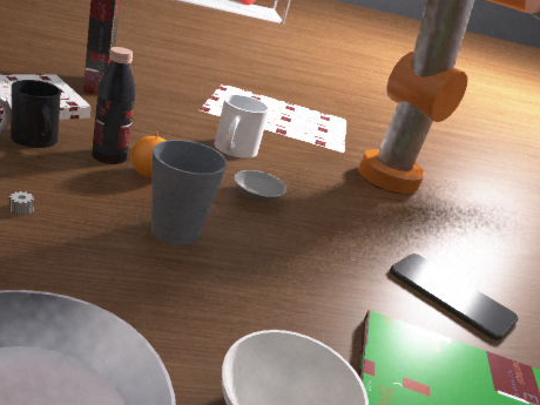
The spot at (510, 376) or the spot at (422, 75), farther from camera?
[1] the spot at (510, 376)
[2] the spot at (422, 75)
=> 2
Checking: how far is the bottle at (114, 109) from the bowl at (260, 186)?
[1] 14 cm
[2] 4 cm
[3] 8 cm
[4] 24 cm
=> 4
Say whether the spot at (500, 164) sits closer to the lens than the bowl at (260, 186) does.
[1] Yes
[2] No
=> 2
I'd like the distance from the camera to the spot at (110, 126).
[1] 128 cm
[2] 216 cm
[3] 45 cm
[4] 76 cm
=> 4
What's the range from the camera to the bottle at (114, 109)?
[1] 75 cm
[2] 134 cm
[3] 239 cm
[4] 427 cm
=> 1
